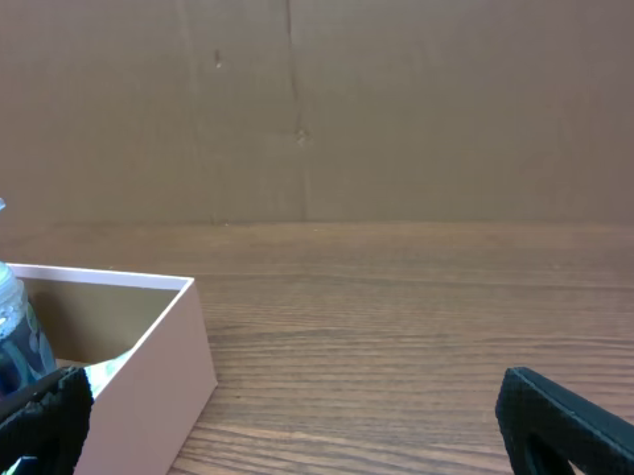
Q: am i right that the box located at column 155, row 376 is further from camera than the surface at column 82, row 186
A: no
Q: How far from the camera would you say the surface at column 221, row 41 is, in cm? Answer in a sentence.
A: It's roughly 53.3 cm from the lens.
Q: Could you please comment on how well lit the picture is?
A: The scene is evenly lit and clear enough to see the wood grain.
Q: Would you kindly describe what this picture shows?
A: Two dark gripper fingers reach in from the lower corners over a wooden table, with an open pale box holding a clear bluish container on the left and a plain brown surface behind.
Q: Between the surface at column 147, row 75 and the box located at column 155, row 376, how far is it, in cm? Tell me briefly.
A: Roughly 44.9 cm.
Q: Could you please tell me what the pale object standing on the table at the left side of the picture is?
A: An open box
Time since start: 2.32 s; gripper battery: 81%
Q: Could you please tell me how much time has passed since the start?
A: 2.32 s
